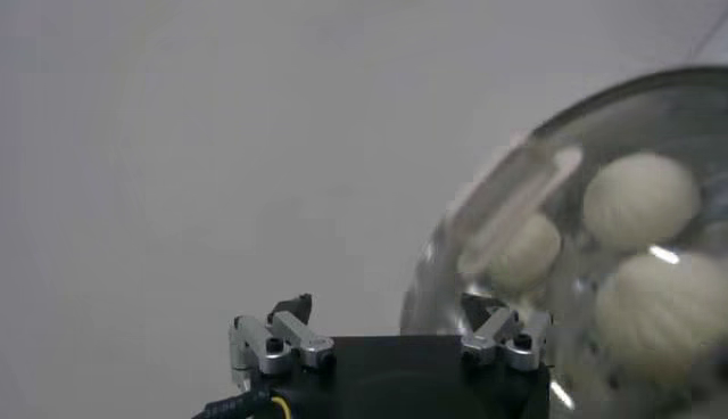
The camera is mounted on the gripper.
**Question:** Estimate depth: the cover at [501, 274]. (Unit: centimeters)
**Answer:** about 36.0 centimeters

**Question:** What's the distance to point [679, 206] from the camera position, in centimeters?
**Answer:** about 25.9 centimeters

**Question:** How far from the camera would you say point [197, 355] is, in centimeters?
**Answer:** about 57.6 centimeters

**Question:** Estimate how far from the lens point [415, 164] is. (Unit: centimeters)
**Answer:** about 56.9 centimeters

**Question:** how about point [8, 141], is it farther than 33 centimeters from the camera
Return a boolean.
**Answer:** true

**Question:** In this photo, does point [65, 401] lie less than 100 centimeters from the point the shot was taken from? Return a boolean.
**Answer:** true

